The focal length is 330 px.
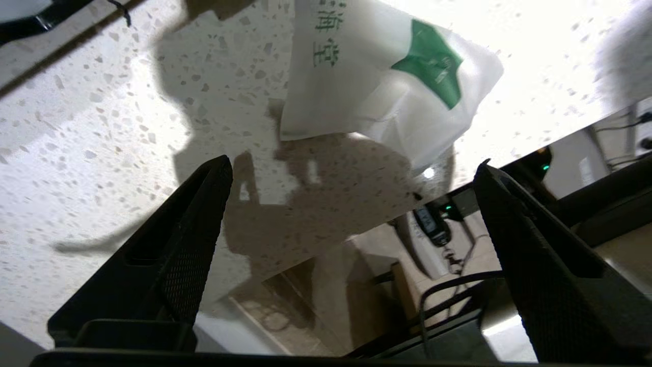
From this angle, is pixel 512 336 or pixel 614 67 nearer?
pixel 614 67

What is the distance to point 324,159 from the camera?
15.8 centimetres

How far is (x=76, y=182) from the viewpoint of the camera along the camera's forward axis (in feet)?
0.52

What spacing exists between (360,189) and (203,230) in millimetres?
86

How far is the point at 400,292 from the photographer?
1.24 m

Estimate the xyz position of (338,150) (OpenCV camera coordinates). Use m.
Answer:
(0.007, -0.017, 0.156)

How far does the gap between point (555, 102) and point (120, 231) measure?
0.22 meters

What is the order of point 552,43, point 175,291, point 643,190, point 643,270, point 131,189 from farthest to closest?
point 643,190 → point 643,270 → point 131,189 → point 552,43 → point 175,291

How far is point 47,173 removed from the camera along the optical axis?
15.7 cm

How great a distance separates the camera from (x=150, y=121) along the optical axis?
0.15 m

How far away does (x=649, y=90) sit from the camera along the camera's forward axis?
14.9 centimetres

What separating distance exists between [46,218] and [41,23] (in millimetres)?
100

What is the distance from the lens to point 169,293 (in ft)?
0.26

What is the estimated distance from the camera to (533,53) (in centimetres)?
13.9

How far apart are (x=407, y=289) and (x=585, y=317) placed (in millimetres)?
1227

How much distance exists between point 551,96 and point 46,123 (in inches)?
8.87

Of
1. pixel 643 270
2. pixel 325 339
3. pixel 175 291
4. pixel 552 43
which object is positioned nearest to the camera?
pixel 175 291

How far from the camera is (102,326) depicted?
61mm

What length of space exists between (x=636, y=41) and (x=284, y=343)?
63.7 cm

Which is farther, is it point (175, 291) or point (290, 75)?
point (290, 75)

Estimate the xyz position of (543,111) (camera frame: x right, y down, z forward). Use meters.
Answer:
(0.101, -0.034, 0.151)

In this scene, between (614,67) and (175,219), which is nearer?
(175,219)

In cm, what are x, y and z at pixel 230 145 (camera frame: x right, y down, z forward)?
(-4.3, -1.9, 15.3)
